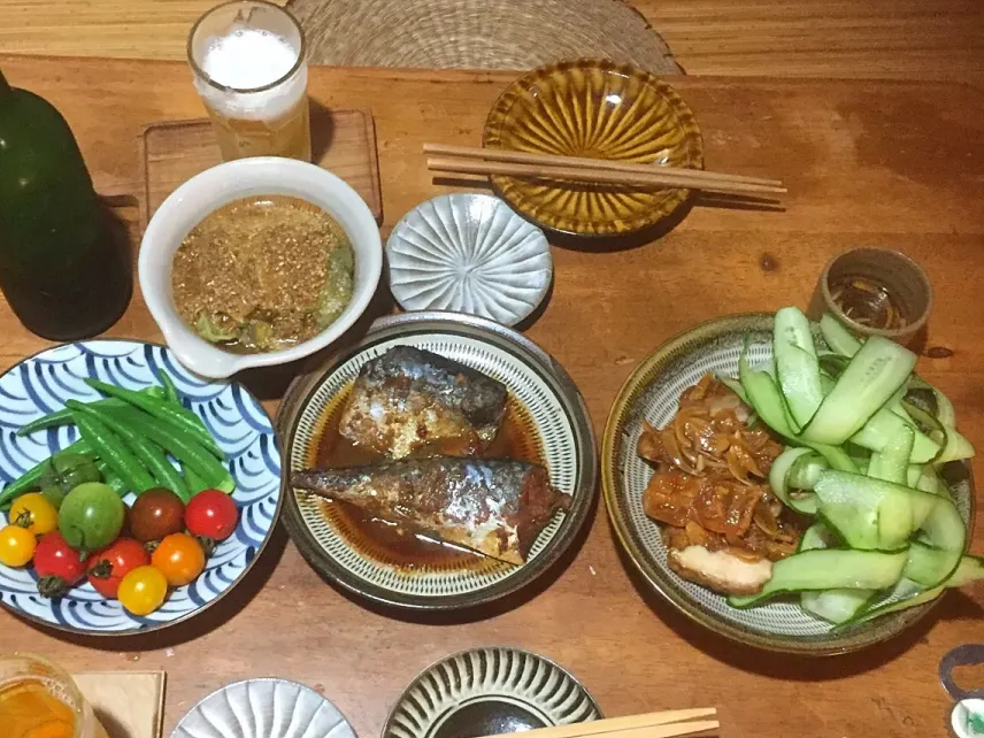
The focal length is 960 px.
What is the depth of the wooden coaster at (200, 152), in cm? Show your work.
Opposite edges: (142, 157), (379, 164)
Real span ≈ 15.3 cm
Span in pixels = √((379 - 142)² + (164 - 157)²) = 237 px
Depth = focal length × real span / span in pixels = 960 × 15.3 / 237 = 62.0 cm
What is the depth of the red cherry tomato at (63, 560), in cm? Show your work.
Opposite edges: (55, 530), (55, 596)
Real span ≈ 3.4 cm
Span in pixels = 596 - 530 = 66 px
Depth = focal length × real span / span in pixels = 960 × 3.4 / 66 = 49.5 cm
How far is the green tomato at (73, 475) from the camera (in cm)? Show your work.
Opposite edges: (40, 491), (93, 458)
Real span ≈ 3.4 cm
Span in pixels = √((93 - 40)² + (491 - 458)²) = 62 px
Depth = focal length × real span / span in pixels = 960 × 3.4 / 62 = 52.6 cm
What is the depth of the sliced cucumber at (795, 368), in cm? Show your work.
Opposite edges: (782, 308), (806, 425)
Real span ≈ 6.2 cm
Span in pixels = √((806 - 782)² + (425 - 308)²) = 119 px
Depth = focal length × real span / span in pixels = 960 × 6.2 / 119 = 50.0 cm
